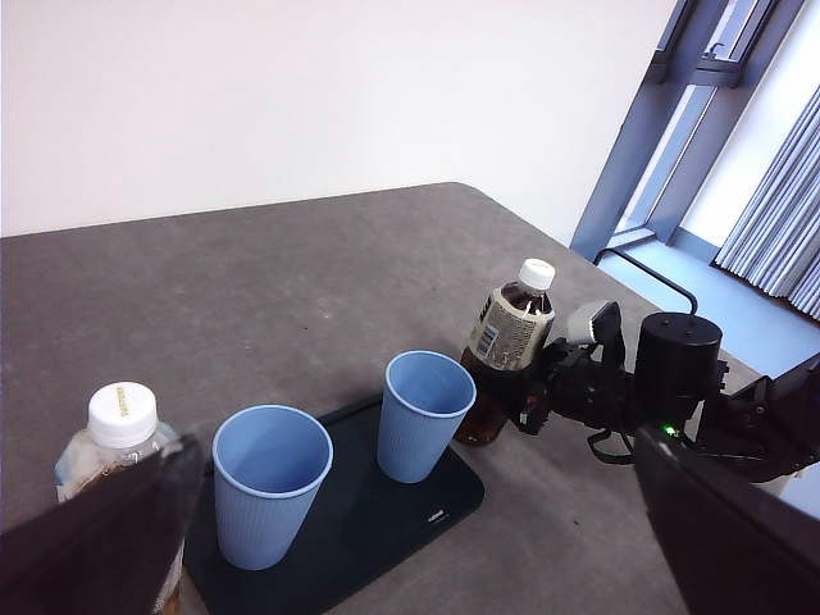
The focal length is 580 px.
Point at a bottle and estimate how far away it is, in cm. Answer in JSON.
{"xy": [514, 326], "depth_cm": 53.5}
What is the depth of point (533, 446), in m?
0.66
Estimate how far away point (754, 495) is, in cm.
9.0
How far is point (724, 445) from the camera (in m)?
0.47
